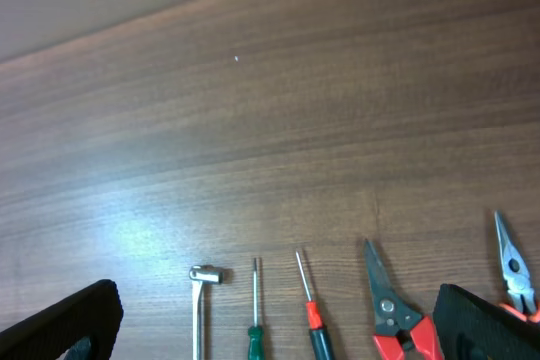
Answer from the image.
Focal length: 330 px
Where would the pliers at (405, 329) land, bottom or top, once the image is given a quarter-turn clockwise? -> bottom
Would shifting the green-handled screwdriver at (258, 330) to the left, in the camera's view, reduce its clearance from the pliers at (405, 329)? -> no
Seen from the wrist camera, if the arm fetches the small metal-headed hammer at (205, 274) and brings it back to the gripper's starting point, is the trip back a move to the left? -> no
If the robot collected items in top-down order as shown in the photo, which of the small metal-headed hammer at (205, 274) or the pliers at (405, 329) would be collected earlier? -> the small metal-headed hammer
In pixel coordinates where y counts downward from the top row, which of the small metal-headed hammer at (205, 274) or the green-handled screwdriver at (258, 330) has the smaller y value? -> the small metal-headed hammer
